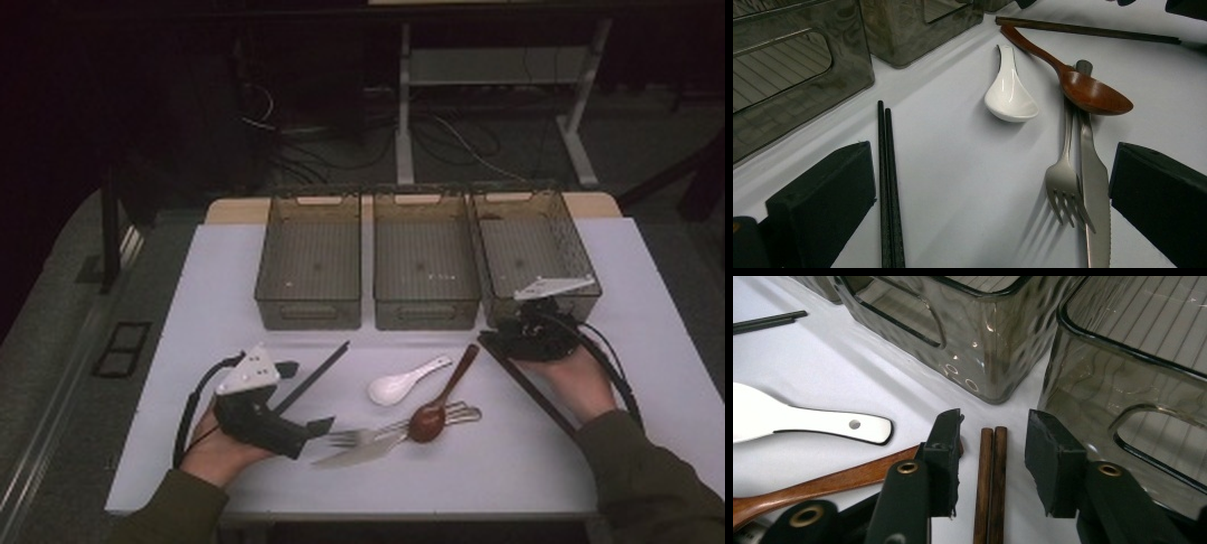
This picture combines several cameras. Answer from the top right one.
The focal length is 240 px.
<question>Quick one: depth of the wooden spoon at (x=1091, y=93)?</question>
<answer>approx. 200 mm</answer>
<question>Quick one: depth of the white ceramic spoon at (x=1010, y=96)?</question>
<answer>approx. 202 mm</answer>
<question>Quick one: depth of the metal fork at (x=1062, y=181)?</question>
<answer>approx. 162 mm</answer>
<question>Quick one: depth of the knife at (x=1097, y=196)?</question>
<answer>approx. 157 mm</answer>
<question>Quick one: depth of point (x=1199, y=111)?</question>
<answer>approx. 230 mm</answer>
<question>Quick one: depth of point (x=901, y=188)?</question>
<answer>approx. 149 mm</answer>
